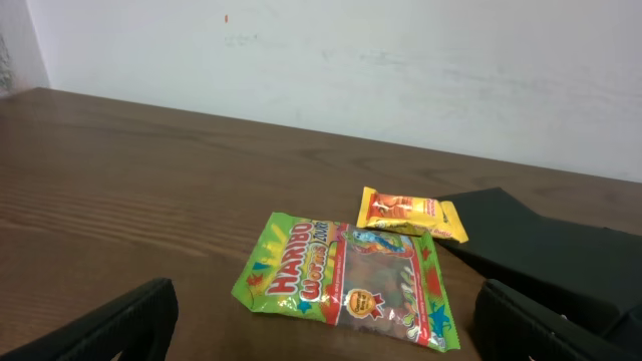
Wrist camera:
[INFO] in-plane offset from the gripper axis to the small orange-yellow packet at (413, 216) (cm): 10.5 right / 13.1 down
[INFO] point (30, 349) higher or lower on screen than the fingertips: lower
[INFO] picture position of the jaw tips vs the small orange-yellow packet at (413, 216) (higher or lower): lower
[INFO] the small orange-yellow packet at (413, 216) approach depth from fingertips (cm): 25.1
